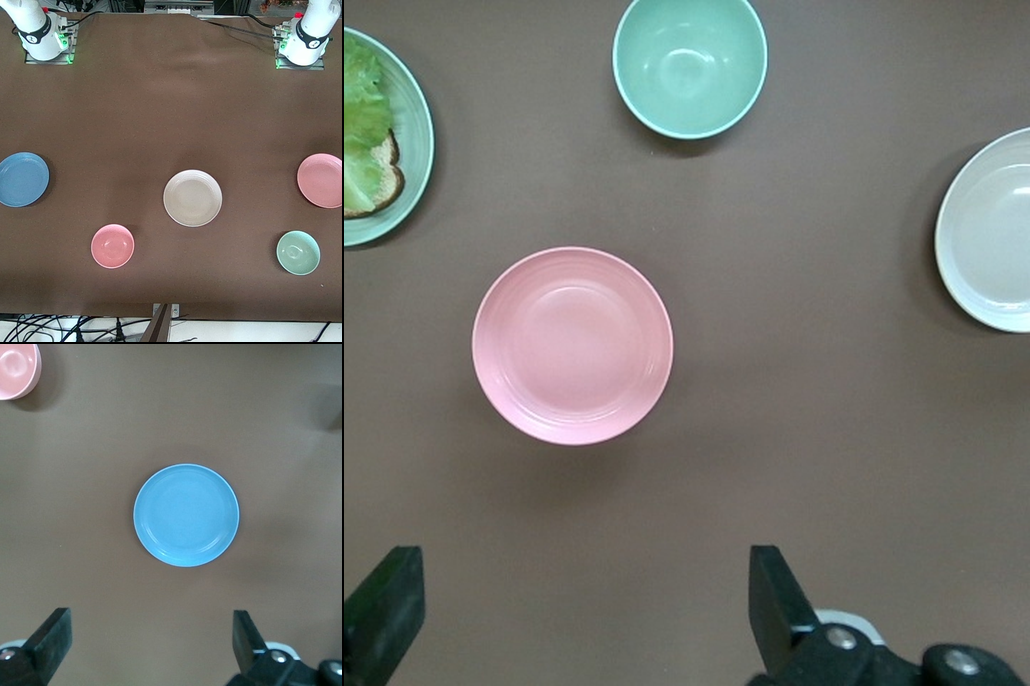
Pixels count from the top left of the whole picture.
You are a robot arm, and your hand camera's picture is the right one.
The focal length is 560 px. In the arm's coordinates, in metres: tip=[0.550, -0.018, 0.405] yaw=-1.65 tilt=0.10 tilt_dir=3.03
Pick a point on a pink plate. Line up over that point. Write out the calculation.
Pink plate: at (573, 345)
Spot straight below the gripper: (613, 336)
Error right in the image: about -0.041 m
Error up in the image: about -0.008 m
Image right, in the arm's axes = (cos(yaw), sin(yaw)) = (cos(-1.65), sin(-1.65)) = (-0.079, -0.997)
Image up, in the arm's axes = (-sin(yaw), cos(yaw)) = (0.997, -0.079)
Move = error right * image right + error up * image up = -0.041 * (-0.079, -0.997) + (-0.008) * (0.997, -0.079) = (-0.005, 0.042) m
Target = tip + move = (0.550, -0.018) + (-0.005, 0.042) = (0.545, 0.024) m
Length of the move = sqrt((-0.005)^2 + 0.042^2) = 0.042 m
Already lined up (within 0.02 m)? 0.042 >= 0.02, so no
